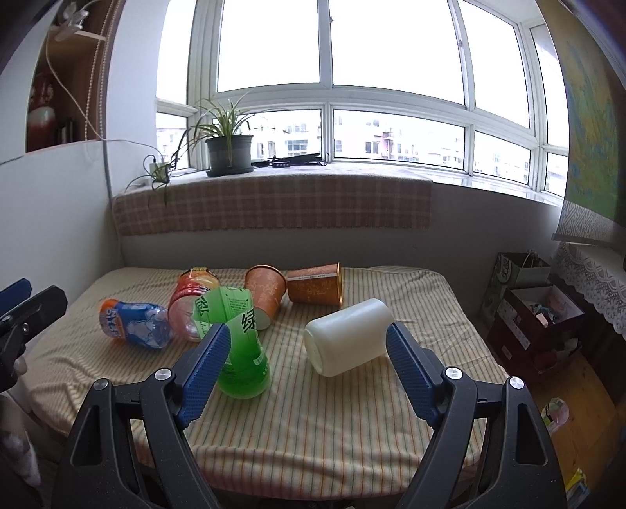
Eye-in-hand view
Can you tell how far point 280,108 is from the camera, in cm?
about 110.4 centimetres
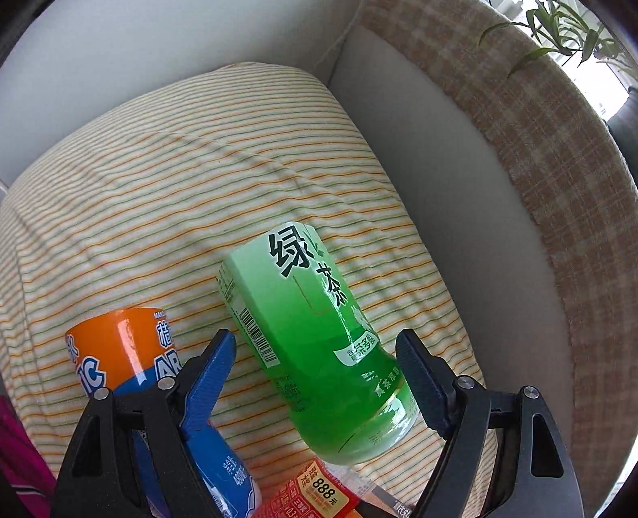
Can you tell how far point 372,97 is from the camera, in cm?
about 31.2 centimetres
